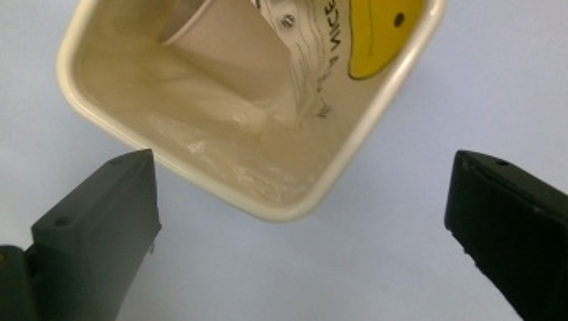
Of pixel 216,37 and pixel 560,99, is the latter farther from the camera? Format: JSON
=> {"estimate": true}
What is the depth value of the tan paper cup seen at 224,19 (inches)? Format: JSON
=> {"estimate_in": 9.0}
How far is pixel 172,61 located from pixel 216,37 (inches)? Format: JSON
=> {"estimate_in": 3.1}
Tell me the distance between the camera and pixel 537,94. (Unit: inches) Format: JSON
=> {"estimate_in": 13.3}
Tell me whether pixel 172,61 is closer to the camera than pixel 171,241. Format: JSON
=> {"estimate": true}
